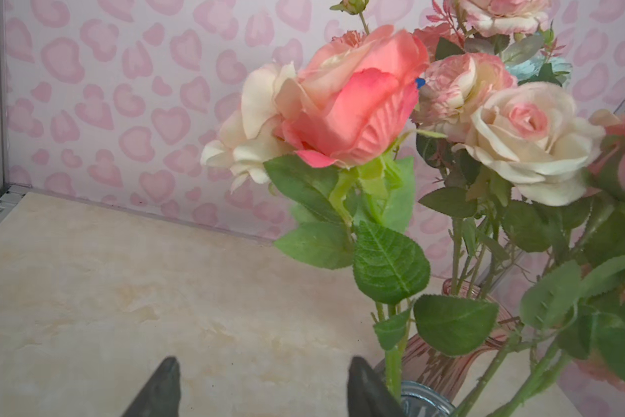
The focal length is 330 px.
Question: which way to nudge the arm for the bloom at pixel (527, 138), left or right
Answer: That's right.

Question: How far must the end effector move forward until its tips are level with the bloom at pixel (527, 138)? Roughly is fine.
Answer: 15 centimeters or so.

